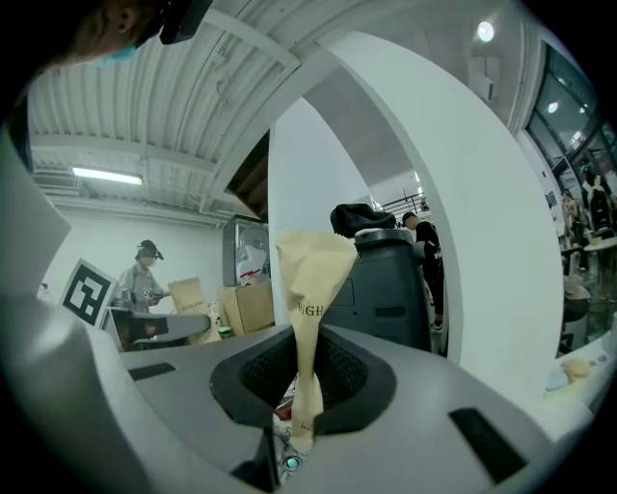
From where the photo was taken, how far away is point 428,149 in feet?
0.636

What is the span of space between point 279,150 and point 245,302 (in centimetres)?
115.3

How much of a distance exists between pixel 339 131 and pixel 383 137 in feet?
4.689

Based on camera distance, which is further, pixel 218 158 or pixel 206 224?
pixel 206 224

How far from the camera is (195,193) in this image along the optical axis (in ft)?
7.177

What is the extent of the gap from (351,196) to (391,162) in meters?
4.232

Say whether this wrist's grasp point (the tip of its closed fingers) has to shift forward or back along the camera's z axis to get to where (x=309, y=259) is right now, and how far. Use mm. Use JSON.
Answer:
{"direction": "back", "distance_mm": 28}

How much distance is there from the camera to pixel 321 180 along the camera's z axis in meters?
1.427

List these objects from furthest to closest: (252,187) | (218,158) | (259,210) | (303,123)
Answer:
(259,210), (252,187), (218,158), (303,123)

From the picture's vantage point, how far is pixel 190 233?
2574mm

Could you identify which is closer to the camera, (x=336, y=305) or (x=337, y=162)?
(x=336, y=305)

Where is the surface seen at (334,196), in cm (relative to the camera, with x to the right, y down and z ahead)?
(27.5, -60.2, 156.1)

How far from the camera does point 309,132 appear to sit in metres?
1.542

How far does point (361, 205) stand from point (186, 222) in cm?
332.2

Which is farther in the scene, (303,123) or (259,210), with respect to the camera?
(259,210)

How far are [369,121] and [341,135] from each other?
2.999 feet

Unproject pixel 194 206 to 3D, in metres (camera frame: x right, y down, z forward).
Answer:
(-2.415, -0.907, 2.524)

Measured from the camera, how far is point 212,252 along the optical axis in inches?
112.56

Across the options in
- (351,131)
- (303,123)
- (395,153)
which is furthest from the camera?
(395,153)

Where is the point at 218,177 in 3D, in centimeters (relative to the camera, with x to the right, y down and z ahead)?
(-125.8, -101.1, 169.7)

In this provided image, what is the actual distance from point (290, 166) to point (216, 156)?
1361 mm

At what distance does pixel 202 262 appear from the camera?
266.5 centimetres

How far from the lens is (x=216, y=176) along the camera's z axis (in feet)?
5.478

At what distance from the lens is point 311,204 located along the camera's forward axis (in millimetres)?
1205

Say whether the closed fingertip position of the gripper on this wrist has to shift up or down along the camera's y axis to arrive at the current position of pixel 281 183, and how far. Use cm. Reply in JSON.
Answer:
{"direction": "up", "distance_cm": 52.9}

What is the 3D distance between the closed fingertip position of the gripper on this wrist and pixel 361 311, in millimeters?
552

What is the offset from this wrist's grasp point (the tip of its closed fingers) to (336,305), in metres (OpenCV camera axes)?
(0.135, 0.204, 0.540)
